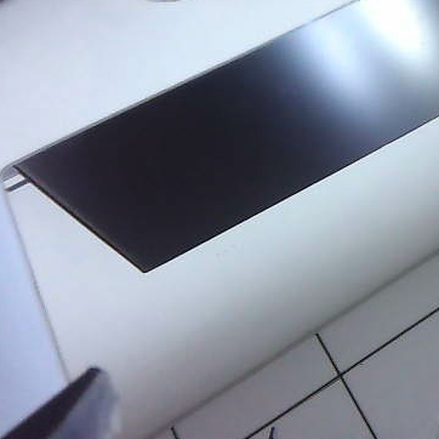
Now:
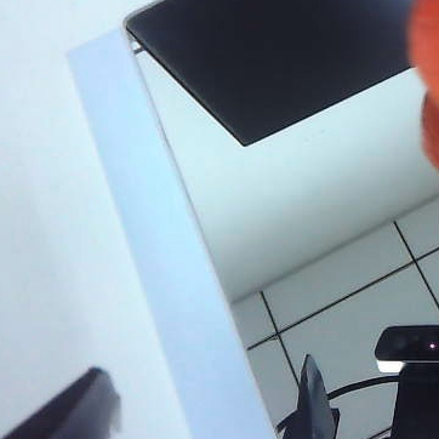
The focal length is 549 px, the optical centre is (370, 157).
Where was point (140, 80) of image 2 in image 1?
[16, 230]
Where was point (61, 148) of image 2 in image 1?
out of view
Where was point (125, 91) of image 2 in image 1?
[0, 243]
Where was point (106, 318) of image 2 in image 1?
out of view
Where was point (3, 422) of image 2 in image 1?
out of view
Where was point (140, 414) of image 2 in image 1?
out of view
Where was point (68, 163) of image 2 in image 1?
out of view
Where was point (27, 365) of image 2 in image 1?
out of view
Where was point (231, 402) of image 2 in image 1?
out of view
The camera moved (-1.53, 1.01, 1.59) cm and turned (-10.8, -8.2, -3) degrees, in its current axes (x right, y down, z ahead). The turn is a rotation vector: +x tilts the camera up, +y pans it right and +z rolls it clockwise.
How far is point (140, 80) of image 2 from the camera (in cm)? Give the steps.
In image 1: (16, 230)
Lens distortion: small
With the camera's turn undone = (16, 230) rotated by (10.8, 8.2, 3) degrees = (119, 109)
Disparity in y = 109 - 80 = 29 px
Pixels from centre = 109 - 157 = -48 px
Depth = (focal length × move down - pixels from centre × move ahead) / disparity = (549 × 1.01 - (-48) × 1.59) / 29 = (554.49 - (-76.32)) / 29 = 630.81 / 29 = 21.8 cm
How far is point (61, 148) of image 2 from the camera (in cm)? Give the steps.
In image 1: out of view, so can't triangulate
Estimated depth ≈ 22.0 cm
